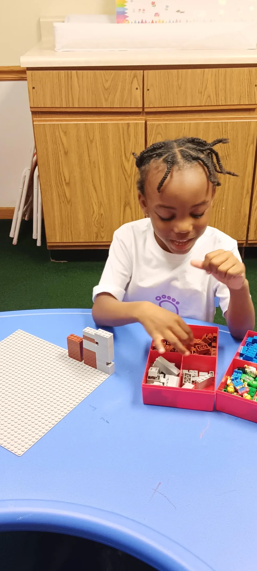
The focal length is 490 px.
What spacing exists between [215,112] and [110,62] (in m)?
0.51

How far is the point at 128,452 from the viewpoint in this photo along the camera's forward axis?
0.76m

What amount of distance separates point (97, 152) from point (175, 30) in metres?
0.62

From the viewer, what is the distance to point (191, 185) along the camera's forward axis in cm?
91

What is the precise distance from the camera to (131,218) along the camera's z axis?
245 cm

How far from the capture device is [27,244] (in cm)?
287

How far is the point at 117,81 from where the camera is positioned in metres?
2.13

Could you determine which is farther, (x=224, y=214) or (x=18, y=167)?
(x=18, y=167)

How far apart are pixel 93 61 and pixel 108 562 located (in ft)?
6.04

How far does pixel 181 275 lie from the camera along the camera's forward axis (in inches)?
45.1

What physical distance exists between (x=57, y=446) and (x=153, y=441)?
153 millimetres

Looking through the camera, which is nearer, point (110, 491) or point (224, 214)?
point (110, 491)

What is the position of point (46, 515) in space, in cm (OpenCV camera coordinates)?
(-11, 32, 67)

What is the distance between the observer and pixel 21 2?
102 inches

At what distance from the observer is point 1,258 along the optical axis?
273 centimetres

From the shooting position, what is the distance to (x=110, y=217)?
2.45 m

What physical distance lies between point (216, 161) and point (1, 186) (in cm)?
230

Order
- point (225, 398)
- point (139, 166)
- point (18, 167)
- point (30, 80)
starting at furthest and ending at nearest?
point (18, 167) > point (30, 80) > point (139, 166) > point (225, 398)

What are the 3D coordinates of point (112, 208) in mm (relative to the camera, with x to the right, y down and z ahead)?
(-76, -376, 2423)

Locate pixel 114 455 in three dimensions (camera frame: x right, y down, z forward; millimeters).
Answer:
(-22, 262, 754)

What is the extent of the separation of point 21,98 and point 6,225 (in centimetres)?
76

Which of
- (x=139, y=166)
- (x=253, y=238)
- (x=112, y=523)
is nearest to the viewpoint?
(x=112, y=523)

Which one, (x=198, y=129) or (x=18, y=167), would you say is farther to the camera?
(x=18, y=167)
